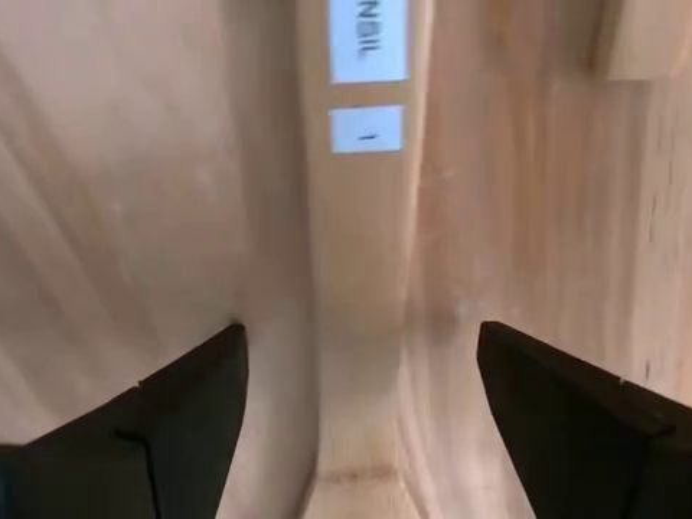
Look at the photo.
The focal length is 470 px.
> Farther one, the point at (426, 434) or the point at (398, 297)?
The point at (426, 434) is farther.
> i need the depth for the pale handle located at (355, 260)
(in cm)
Approximately 9.6 cm.
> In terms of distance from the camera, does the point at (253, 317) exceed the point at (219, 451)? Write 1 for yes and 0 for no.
1
